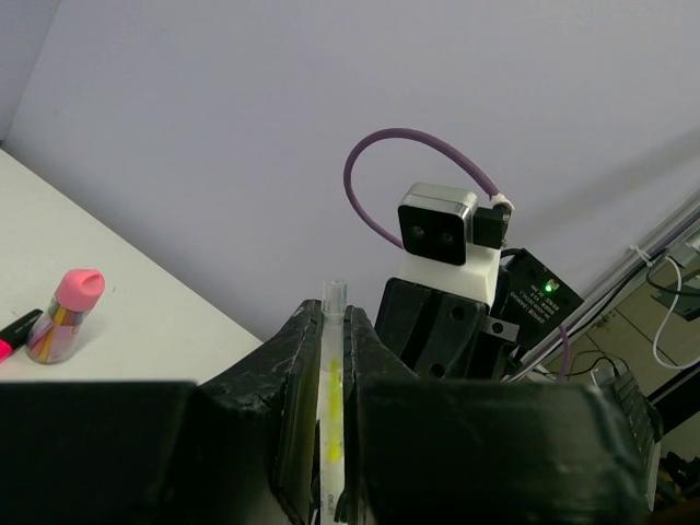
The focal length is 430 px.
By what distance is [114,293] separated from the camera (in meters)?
0.66

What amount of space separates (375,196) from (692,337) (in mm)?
3288

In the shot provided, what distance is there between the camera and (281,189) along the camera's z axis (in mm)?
752

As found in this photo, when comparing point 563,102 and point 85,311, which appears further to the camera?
point 563,102

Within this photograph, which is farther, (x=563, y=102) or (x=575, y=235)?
(x=575, y=235)

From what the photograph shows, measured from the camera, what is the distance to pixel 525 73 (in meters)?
0.64

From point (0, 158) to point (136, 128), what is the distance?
9.25 inches

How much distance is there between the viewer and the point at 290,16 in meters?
0.66

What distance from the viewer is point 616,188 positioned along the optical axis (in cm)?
67.4

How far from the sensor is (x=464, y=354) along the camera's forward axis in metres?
0.23

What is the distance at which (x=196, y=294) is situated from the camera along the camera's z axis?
79.4 centimetres

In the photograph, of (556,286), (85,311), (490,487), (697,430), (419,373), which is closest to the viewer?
(490,487)

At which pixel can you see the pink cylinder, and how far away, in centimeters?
[65,317], 47.6 centimeters

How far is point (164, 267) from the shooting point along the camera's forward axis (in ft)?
2.73

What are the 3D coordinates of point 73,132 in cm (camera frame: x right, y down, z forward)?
(-49.9, -24.1, 76.7)

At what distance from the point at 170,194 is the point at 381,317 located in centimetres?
65.7

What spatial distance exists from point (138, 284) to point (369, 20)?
56.0 cm

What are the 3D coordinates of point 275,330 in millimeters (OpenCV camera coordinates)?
(-147, 127, 846)
